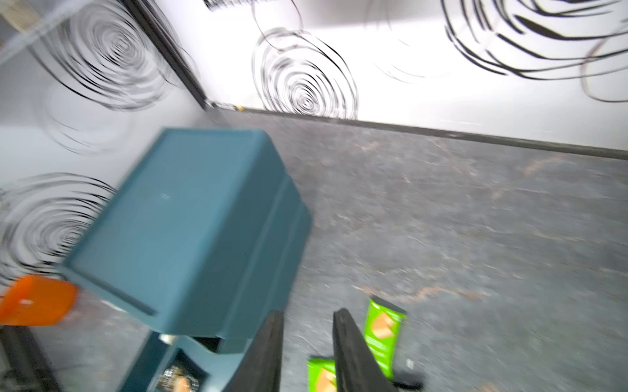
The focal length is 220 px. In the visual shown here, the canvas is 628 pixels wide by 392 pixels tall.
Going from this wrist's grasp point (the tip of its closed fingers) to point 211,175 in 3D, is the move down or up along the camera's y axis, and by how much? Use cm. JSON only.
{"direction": "up", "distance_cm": 7.1}

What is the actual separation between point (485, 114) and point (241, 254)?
49.7cm

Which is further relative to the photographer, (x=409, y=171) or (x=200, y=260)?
(x=409, y=171)

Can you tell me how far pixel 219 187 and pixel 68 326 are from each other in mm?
570

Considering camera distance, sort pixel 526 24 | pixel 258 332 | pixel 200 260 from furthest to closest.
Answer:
pixel 526 24, pixel 200 260, pixel 258 332

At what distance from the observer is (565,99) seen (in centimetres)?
35.1

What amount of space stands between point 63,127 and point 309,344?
742mm

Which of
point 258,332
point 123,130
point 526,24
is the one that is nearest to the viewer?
point 258,332

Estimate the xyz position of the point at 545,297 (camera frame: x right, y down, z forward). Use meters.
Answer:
(0.309, 0.125, 0.285)

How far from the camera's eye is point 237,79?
674 mm

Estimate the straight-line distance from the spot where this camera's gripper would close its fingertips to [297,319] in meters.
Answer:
0.295

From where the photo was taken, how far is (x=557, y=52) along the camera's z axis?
31.8 cm

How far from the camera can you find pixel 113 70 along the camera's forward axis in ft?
1.956

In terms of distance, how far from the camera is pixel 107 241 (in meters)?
0.241

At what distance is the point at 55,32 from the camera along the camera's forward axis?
1.636 feet

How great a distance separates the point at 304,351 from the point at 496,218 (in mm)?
356

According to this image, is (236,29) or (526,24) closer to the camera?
(526,24)

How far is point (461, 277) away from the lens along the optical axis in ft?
1.053

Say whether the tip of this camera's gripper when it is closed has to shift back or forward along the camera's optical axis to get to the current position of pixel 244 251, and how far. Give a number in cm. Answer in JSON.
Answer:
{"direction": "forward", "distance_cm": 15.0}

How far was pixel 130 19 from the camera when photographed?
0.603 metres

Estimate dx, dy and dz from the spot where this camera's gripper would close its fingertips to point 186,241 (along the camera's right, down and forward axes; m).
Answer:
(-0.115, -0.010, 0.113)

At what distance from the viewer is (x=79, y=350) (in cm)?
44.1

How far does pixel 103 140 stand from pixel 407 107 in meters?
0.800

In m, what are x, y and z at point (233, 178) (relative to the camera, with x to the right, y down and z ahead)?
(-0.079, -0.016, 0.231)

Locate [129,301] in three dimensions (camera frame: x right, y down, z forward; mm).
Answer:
(-157, 87, 193)

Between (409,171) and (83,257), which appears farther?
(409,171)

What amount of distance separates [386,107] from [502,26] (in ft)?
0.715
